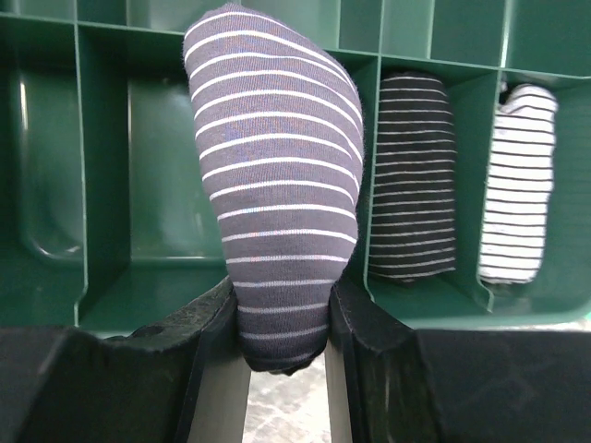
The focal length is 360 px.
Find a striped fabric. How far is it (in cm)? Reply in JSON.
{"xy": [278, 108], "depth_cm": 9.7}
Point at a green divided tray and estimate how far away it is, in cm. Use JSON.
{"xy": [109, 235], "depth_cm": 17.2}
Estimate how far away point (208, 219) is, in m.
0.216
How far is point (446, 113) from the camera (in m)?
0.178
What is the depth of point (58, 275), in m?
0.189
